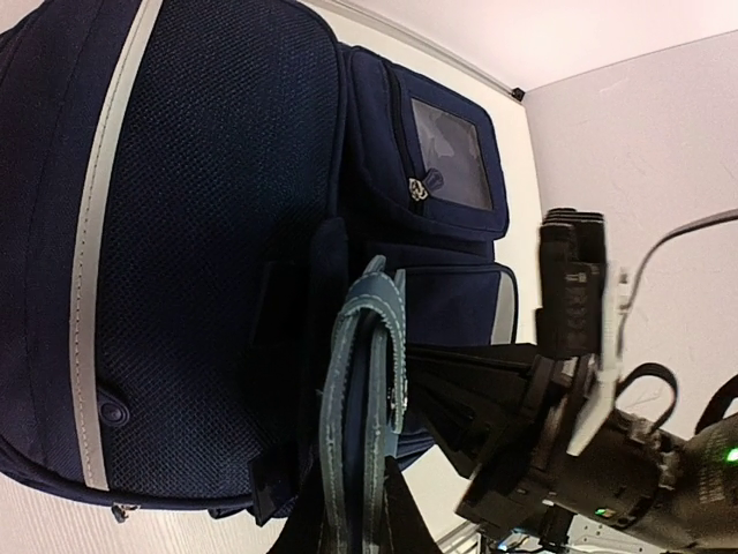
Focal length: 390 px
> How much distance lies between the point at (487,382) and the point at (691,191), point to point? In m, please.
The distance of the point at (487,382) from the point at (691,191) is about 0.62 m.
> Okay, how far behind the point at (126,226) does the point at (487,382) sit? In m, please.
Seen from the camera, the point at (487,382) lies further off than the point at (126,226) by about 0.05 m.
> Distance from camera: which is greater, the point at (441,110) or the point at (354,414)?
Ranking the point at (441,110) and the point at (354,414) by depth, the farther comes out as the point at (441,110).
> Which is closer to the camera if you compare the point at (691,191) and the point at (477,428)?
From the camera's viewpoint, the closer of the point at (691,191) and the point at (477,428) is the point at (477,428).
